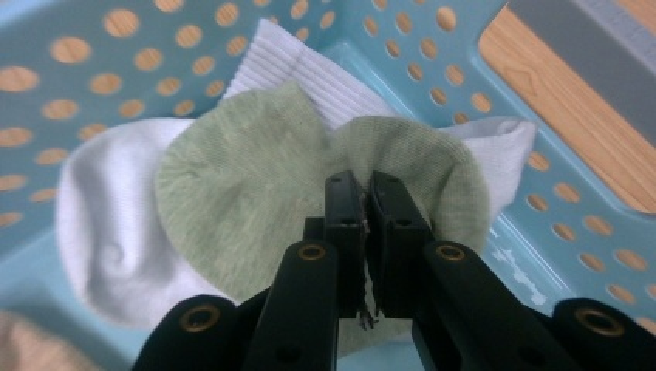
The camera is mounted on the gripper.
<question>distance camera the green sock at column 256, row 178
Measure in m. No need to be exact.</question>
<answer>0.12</answer>
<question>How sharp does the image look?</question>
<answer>Somewhat soft and slightly blurry</answer>
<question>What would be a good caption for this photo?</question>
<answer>A black gripper pinches a sock in a laundry basket.</answer>
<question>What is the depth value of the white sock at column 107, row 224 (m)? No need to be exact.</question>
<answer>0.11</answer>
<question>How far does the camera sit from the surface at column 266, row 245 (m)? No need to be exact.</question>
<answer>0.11</answer>
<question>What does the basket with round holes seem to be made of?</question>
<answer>It seems to be made of plastic.</answer>
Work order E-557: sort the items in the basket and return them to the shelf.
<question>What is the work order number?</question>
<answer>The work order number is E-557.</answer>
